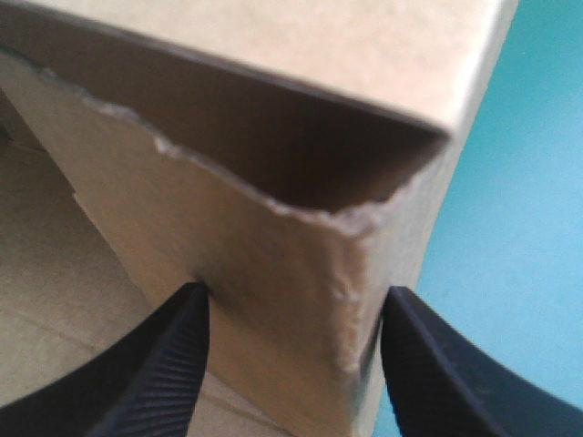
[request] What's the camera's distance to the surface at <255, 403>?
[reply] 20.4 cm
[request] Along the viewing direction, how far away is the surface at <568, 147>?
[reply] 28.1 cm
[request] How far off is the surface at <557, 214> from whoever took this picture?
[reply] 25.8 cm
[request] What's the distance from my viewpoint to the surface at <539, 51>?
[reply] 32.4 cm
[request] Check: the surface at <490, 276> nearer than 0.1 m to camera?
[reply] no
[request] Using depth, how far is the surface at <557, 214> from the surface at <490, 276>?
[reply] 5.8 cm
